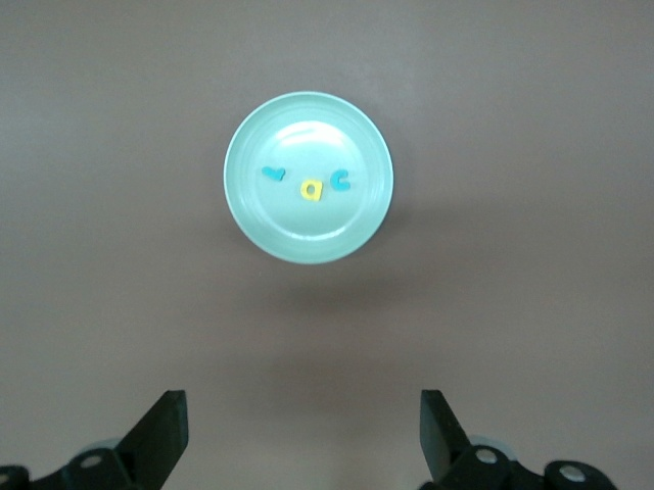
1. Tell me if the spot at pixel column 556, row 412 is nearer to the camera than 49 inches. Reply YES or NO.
YES
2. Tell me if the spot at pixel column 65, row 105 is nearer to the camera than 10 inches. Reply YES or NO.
NO
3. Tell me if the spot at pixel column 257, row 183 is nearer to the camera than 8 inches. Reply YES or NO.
NO
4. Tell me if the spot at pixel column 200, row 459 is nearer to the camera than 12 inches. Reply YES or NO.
NO
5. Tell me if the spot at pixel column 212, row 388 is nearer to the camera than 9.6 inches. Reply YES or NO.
NO
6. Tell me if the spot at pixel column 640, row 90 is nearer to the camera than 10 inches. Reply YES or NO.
NO
